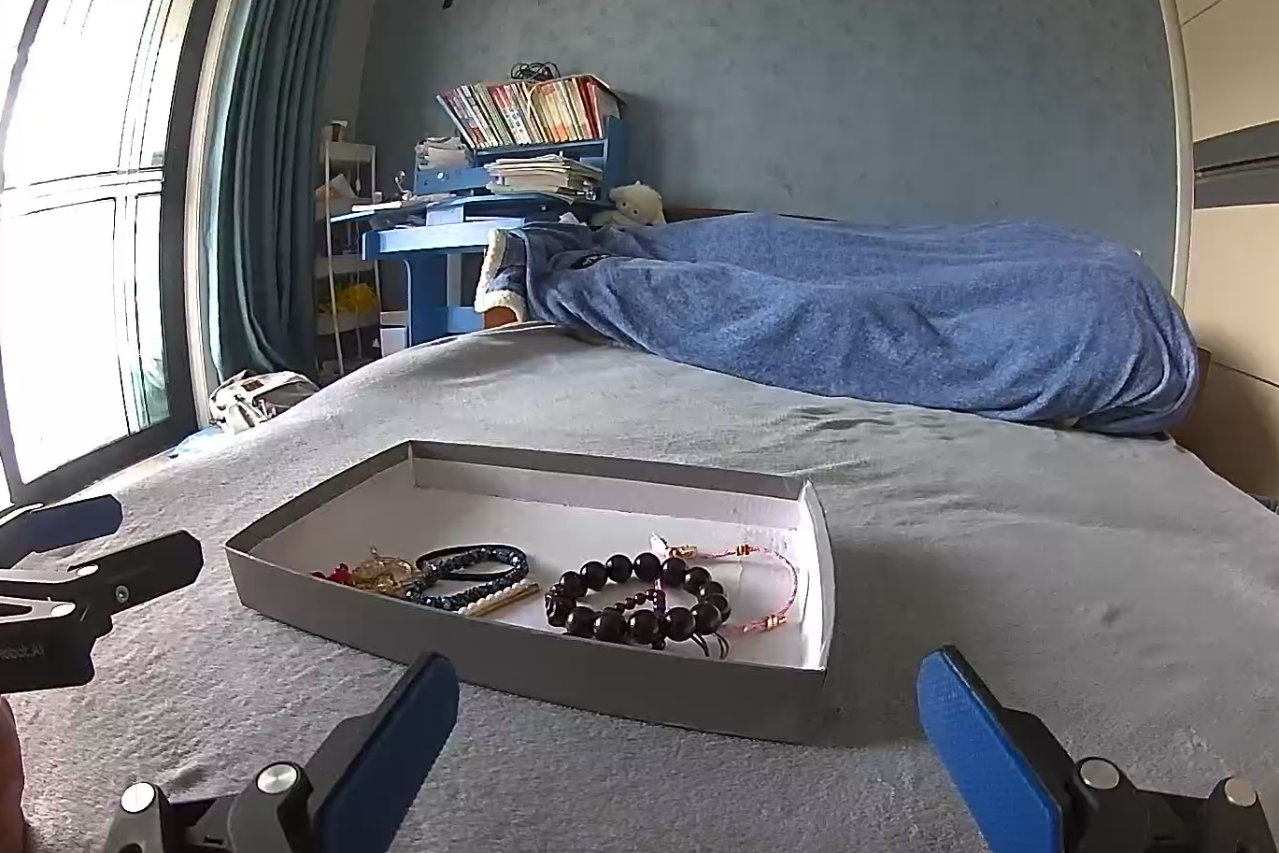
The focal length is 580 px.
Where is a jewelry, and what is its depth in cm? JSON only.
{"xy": [660, 626], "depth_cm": 24.6}
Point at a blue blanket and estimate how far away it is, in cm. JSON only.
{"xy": [1018, 322], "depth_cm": 82.2}
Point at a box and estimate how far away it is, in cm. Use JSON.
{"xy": [411, 499], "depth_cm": 37.9}
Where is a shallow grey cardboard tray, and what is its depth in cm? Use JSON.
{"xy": [624, 680], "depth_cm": 19.9}
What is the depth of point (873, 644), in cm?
26.4
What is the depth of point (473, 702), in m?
0.21
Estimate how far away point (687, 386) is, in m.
0.81
